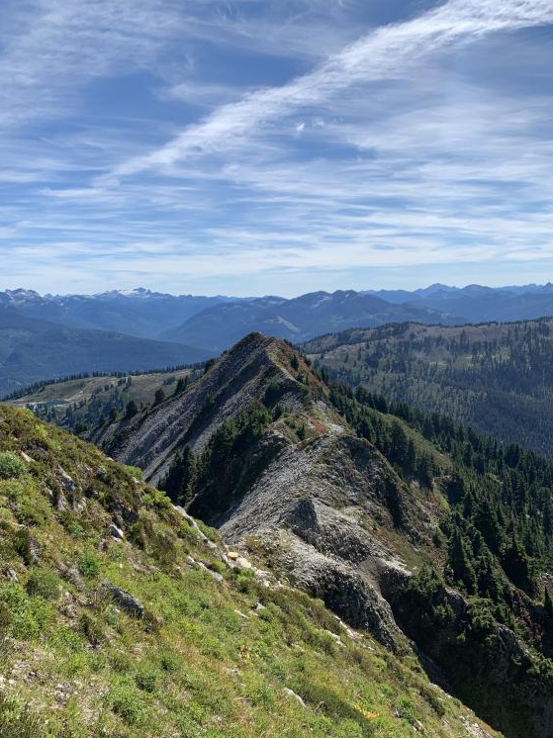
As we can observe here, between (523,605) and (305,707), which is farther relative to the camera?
(523,605)

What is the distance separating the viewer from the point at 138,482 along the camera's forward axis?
119 feet

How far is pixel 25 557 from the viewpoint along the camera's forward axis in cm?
1853

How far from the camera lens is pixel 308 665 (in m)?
27.1

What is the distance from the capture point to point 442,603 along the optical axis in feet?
184

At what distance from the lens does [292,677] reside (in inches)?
941

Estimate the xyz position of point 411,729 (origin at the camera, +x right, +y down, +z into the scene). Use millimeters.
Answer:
(7845, 21097, 27400)

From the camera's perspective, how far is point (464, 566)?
69917 millimetres

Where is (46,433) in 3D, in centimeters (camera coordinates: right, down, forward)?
(-1439, 414, 2982)

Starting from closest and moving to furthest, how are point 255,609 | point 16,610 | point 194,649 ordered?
point 16,610 → point 194,649 → point 255,609

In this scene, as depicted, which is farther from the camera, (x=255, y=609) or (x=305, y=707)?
(x=255, y=609)

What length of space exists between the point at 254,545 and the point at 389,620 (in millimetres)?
16337

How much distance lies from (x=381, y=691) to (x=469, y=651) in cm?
2905

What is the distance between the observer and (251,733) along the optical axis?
16664mm

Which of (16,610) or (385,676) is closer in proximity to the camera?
(16,610)

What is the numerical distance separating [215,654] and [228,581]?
12.0 m

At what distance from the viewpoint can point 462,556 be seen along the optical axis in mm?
70444

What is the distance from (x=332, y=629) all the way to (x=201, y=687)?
82.7 ft

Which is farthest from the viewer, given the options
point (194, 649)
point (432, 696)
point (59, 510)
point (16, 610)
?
point (432, 696)

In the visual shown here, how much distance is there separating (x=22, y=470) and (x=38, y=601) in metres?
9.45

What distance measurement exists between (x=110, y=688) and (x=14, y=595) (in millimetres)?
4527

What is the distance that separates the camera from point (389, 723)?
25.6m

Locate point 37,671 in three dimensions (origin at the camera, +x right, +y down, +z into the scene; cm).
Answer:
(-701, 890, 1385)
